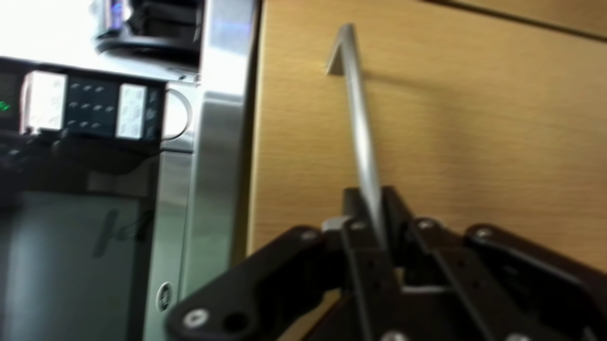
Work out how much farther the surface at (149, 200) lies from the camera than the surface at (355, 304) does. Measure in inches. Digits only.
14.7
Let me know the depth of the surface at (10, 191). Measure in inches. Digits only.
16.6
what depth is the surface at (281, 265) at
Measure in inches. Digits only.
4.0
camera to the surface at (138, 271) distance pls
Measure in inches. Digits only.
18.0
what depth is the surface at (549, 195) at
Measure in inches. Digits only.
7.1
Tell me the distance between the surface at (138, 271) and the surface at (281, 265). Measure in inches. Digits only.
16.8
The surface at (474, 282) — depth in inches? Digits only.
3.5
